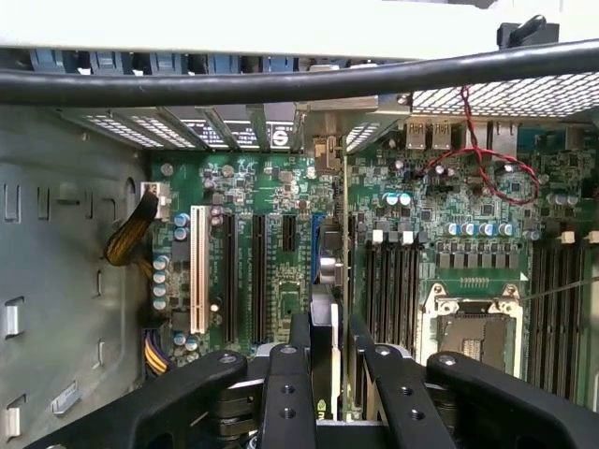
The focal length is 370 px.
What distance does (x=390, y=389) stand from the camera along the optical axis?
87 millimetres

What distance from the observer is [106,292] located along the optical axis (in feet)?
0.683

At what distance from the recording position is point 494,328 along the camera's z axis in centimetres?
26.7

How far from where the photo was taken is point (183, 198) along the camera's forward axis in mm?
255

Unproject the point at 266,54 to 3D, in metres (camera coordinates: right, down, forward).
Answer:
(-0.010, -0.051, 0.107)

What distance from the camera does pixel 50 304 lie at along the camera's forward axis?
15.7cm

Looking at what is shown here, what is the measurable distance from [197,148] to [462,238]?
19.6 centimetres

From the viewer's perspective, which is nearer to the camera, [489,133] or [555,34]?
[555,34]

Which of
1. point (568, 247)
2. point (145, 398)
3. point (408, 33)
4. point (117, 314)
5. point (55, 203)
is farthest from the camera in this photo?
point (568, 247)

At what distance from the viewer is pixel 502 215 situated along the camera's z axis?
10.47 inches

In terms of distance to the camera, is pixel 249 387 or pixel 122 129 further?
pixel 122 129

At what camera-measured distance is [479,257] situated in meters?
0.263

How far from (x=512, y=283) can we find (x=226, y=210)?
0.213 metres

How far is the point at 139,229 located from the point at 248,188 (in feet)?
0.285

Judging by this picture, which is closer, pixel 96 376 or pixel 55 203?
pixel 55 203

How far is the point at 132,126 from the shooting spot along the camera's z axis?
179 millimetres

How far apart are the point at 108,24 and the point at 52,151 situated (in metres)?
0.079

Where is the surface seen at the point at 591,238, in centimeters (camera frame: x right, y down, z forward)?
(20.3, 0.6, 25.2)

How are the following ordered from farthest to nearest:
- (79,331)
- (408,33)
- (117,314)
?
1. (117,314)
2. (79,331)
3. (408,33)

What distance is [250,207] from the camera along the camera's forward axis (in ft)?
0.846

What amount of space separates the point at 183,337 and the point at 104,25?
201 millimetres

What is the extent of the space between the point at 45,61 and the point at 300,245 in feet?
0.573

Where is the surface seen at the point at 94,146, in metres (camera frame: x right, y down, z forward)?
(-0.107, -0.043, 0.191)
